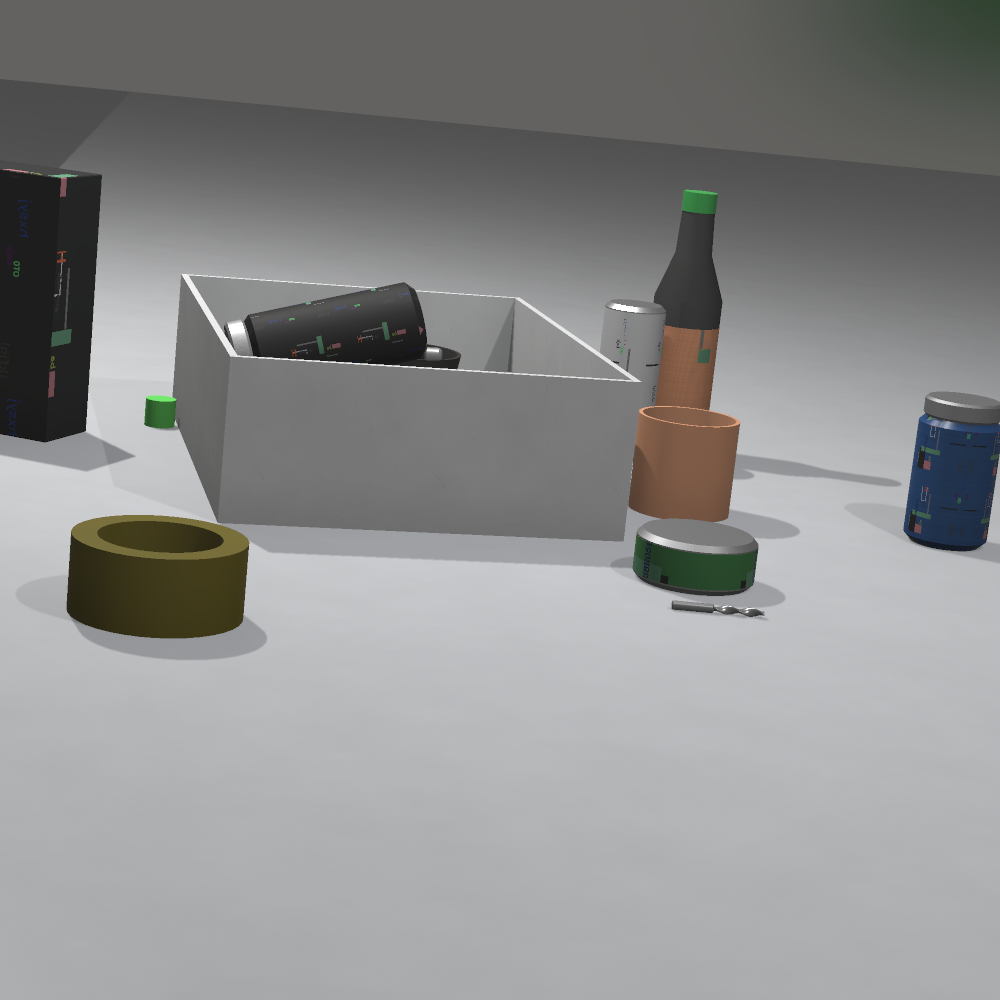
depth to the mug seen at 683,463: 1.8 meters
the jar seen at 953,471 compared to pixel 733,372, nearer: The jar seen at 953,471
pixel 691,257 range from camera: 2.0 meters
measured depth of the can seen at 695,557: 1.6 meters
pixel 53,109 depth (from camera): 5.2 meters
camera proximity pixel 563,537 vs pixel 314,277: Pixel 563,537
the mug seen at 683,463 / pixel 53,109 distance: 3.7 meters
